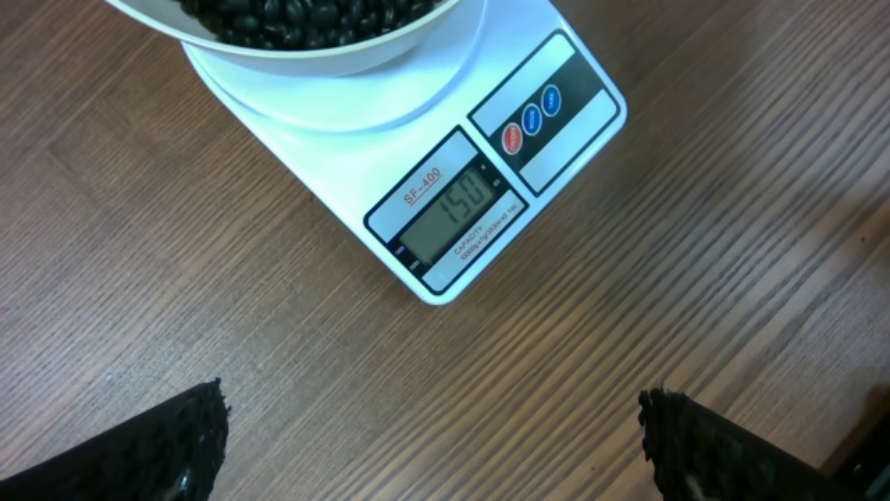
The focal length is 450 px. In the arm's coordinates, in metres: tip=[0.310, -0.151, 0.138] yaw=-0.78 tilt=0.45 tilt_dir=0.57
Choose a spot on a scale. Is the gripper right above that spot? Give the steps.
Scale: pixel (437, 144)
Spot straight below the gripper: (415, 309)
Gap right in the image ~ 0.009 m
Gap up in the image ~ 0.085 m
Image right, in the arm's axes = (cos(yaw), sin(yaw)) = (cos(-0.78), sin(-0.78)) = (0.711, -0.703)
Image up, in the arm's axes = (-sin(yaw), cos(yaw)) = (0.703, 0.711)
Move = gap right * image right + gap up * image up = 0.009 * (0.711, -0.703) + 0.085 * (0.703, 0.711) = (0.066, 0.054) m
Target = tip + move = (0.310, -0.151) + (0.066, 0.054) = (0.376, -0.097) m
Length of the move = sqrt(0.066**2 + 0.054**2) = 0.085 m
Lined up (within 0.02 m)? 0.085 >= 0.02, so no
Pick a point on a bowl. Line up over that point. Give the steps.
Bowl: pixel (338, 61)
Spot straight below the gripper: (415, 309)
Gap right in the image ~ -0.029 m
Gap up in the image ~ 0.093 m
Image right, in the arm's axes = (cos(yaw), sin(yaw)) = (cos(-0.78), sin(-0.78)) = (0.711, -0.703)
Image up, in the arm's axes = (-sin(yaw), cos(yaw)) = (0.703, 0.711)
Move = gap right * image right + gap up * image up = -0.029 * (0.711, -0.703) + 0.093 * (0.703, 0.711) = (0.045, 0.087) m
Target = tip + move = (0.310, -0.151) + (0.045, 0.087) = (0.355, -0.064) m
Length of the move = sqrt(0.045**2 + 0.087**2) = 0.098 m
Already lined up (within 0.02 m)? 0.098 >= 0.02, so no
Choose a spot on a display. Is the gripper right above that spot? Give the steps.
Display: pixel (452, 210)
Spot straight below the gripper: (415, 309)
Gap right in the image ~ 0.017 m
Gap up in the image ~ 0.052 m
Image right, in the arm's axes = (cos(yaw), sin(yaw)) = (cos(-0.78), sin(-0.78)) = (0.711, -0.703)
Image up, in the arm's axes = (-sin(yaw), cos(yaw)) = (0.703, 0.711)
Move = gap right * image right + gap up * image up = 0.017 * (0.711, -0.703) + 0.052 * (0.703, 0.711) = (0.049, 0.025) m
Target = tip + move = (0.310, -0.151) + (0.049, 0.025) = (0.359, -0.126) m
Length of the move = sqrt(0.049**2 + 0.025**2) = 0.055 m
Lined up (within 0.02 m)? 0.055 >= 0.02, so no
